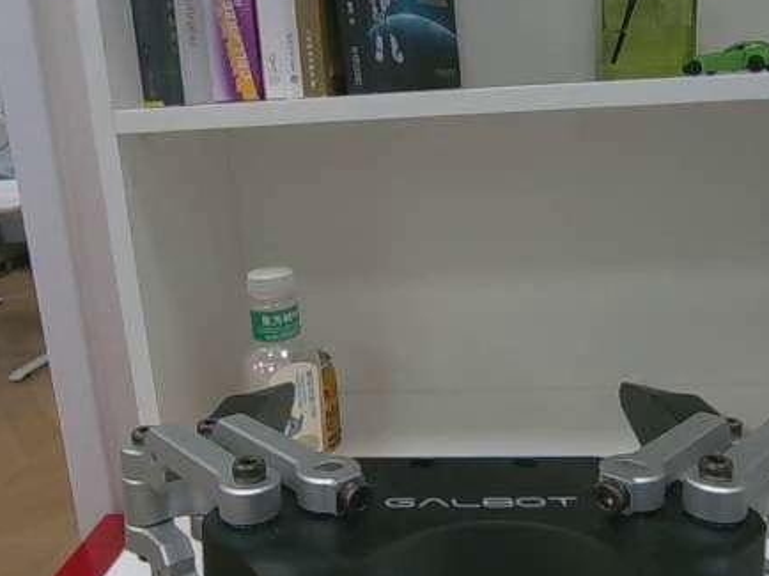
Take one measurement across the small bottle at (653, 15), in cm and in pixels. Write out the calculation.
Actual size ~ 8.4 cm
Edge pixels: (601, 15), (695, 15)
Apparent size = 695 - 601 = 94 px
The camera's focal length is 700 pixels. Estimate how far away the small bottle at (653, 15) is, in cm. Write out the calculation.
Distance from the camera = focal length * actual size / apparent size = 700 * 8.4 / 94 = 62.6 cm
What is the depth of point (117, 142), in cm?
50.6
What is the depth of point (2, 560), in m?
1.659
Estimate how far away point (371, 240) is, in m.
0.742
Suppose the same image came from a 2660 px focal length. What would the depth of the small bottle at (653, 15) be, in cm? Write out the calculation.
Distance from the camera = focal length * actual size / apparent size = 2660 * 8.4 / 94 = 237.7 cm
